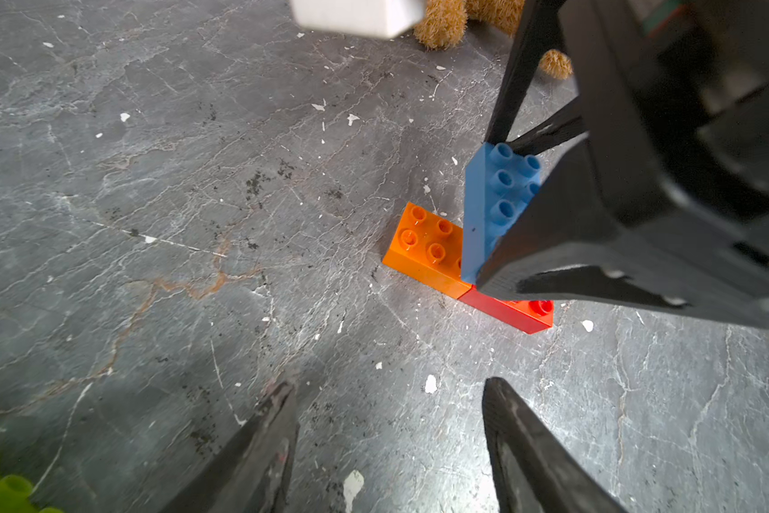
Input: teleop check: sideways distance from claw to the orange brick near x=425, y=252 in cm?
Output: 1.7 cm to the right.
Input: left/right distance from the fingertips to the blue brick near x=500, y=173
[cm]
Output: 5.0 cm to the right.
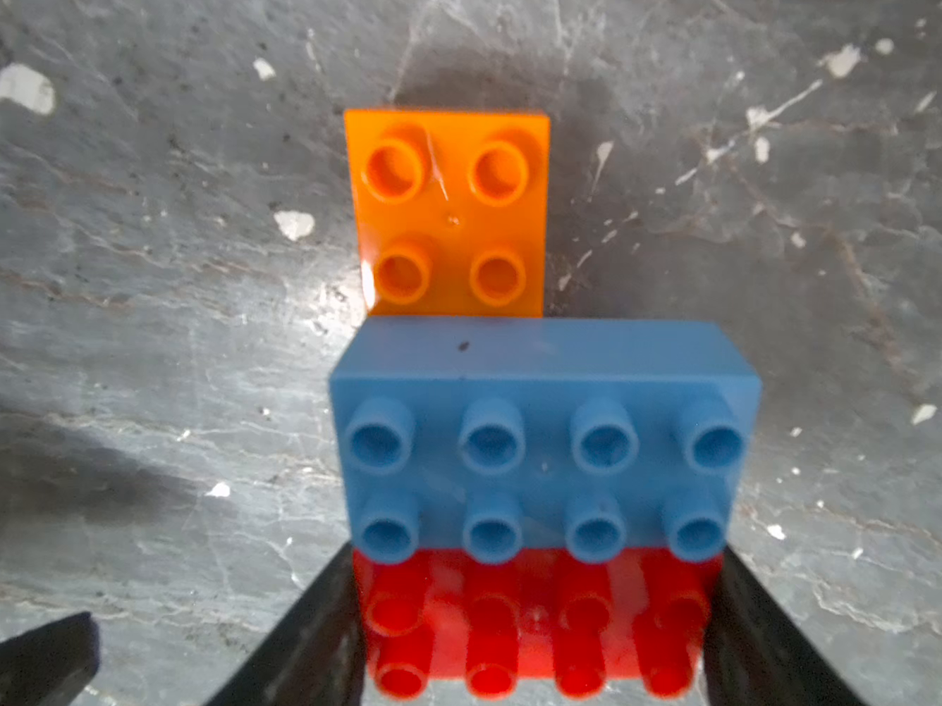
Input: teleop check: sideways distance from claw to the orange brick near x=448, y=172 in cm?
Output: 1.5 cm to the left.
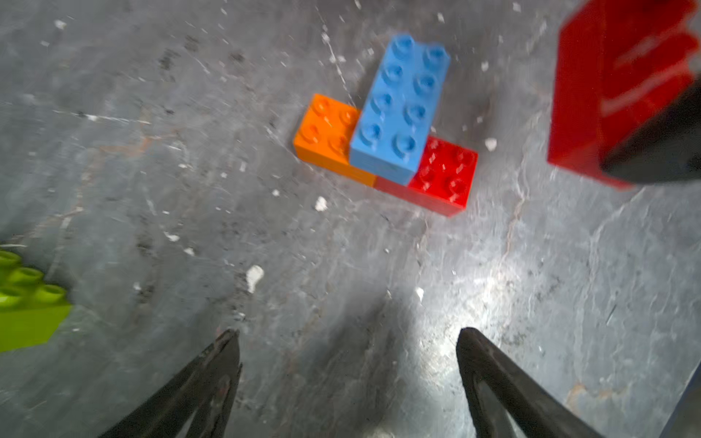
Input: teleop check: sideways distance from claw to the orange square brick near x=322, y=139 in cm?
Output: 1.5 cm to the left.
